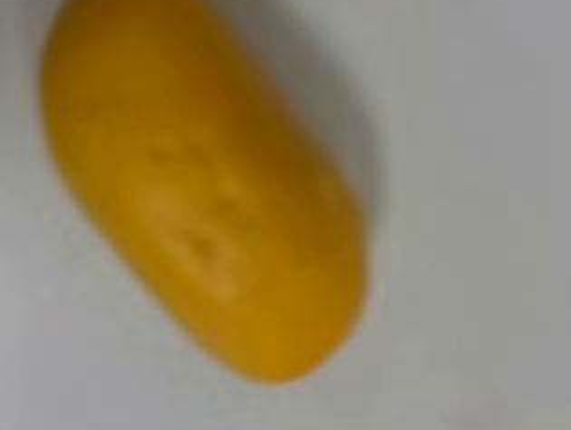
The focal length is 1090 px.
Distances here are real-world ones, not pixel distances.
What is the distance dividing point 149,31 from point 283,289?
0.07m

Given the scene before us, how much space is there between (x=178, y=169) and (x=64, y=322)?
0.09 m

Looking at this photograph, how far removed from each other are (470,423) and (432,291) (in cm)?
4.7

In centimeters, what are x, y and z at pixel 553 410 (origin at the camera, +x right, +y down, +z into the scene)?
(8.2, 6.0, 33.7)

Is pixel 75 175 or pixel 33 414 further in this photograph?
pixel 33 414

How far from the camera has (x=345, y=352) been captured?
0.32m

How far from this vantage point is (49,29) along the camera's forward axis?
0.28 m

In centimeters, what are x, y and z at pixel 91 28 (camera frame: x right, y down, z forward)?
(-4.4, -4.2, 24.6)

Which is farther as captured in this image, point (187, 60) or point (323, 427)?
point (323, 427)

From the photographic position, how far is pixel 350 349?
1.058 ft

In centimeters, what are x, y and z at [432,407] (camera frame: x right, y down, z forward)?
(4.4, 5.8, 33.2)

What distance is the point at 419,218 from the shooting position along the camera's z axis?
1.020ft

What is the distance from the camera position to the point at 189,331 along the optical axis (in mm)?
263

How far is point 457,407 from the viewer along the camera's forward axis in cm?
33.3

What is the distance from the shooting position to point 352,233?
26.9 centimetres

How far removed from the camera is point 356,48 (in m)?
0.29

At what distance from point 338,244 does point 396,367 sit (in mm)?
79

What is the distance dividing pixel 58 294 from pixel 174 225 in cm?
7.7

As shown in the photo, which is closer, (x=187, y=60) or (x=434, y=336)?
(x=187, y=60)

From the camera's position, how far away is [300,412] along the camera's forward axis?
32.8cm

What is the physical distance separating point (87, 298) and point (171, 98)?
0.09 m
